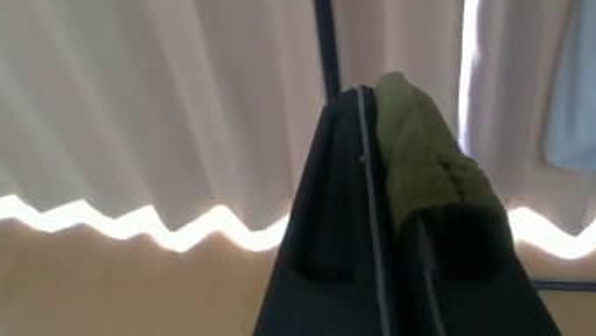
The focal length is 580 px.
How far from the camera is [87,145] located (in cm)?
109.8

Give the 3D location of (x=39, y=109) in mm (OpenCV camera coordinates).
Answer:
(-468, -108, 1065)

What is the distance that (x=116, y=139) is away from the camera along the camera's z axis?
1.074m

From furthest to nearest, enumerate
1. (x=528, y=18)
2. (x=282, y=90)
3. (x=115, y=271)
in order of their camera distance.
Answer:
1. (x=115, y=271)
2. (x=282, y=90)
3. (x=528, y=18)

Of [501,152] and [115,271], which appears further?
[115,271]

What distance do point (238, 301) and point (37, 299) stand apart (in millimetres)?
427

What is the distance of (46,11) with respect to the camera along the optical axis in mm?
870

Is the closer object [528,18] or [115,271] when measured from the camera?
[528,18]

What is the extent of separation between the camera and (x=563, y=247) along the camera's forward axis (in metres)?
1.079

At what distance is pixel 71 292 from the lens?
1225mm

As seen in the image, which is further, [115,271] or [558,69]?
[115,271]

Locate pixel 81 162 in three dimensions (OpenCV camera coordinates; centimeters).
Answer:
(-42.0, -1.3, 114.6)

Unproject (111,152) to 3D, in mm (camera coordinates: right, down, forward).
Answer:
(-350, -33, 1104)

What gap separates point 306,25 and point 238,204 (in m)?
0.471

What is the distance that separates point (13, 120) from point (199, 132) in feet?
1.181

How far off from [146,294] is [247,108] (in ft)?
1.547

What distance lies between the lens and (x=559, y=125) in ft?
2.617

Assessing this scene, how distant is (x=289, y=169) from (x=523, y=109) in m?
0.438

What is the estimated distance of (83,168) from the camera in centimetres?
116.0

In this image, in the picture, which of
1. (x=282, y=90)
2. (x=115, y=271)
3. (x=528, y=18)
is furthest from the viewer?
(x=115, y=271)

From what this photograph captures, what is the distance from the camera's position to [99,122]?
1045 millimetres

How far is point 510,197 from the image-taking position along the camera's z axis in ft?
3.483

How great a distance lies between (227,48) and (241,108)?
0.124 meters
